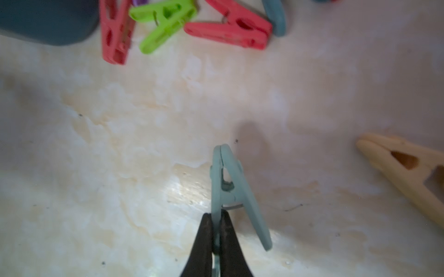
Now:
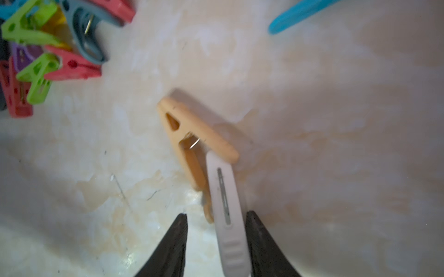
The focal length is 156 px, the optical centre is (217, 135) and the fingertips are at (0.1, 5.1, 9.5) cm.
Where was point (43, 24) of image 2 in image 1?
out of view
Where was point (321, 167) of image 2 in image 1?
out of view
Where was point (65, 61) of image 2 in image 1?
[232, 16]
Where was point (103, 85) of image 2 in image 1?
[262, 62]
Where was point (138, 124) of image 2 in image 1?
[303, 122]
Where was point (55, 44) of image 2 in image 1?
out of view
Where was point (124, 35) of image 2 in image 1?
[318, 13]
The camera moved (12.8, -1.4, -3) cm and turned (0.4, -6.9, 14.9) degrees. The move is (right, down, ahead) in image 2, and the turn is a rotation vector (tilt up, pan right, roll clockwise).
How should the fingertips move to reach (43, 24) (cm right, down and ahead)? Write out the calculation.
Same point in image 1: out of view, so can't triangulate
Depth ≈ 13.0 cm
Right of the camera ≈ -14.6 cm
Down from the camera ≈ -8.7 cm
Offset = (right, down, depth) − fingertips = (-14.6, -8.7, 13.0) − (0.1, 5.1, 9.5) = (-14.7, -13.8, 3.5) cm
Would closing now pinch that exact spot? no
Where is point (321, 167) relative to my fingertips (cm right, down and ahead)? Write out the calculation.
Same point in image 1: out of view, so can't triangulate
Depth ≈ 8.8 cm
Right of the camera = (x − centre x) × depth / focal length = (321 − 217) × 8.8 / 156 = 5.9 cm
Down from the camera = (y − centre y) × depth / focal length = (167 − 135) × 8.8 / 156 = 1.8 cm
Offset = (right, down, depth) − fingertips = (5.9, 1.8, 8.8) − (0.1, 5.1, 9.5) = (5.8, -3.3, -0.7) cm
Would closing now pinch that exact spot? no
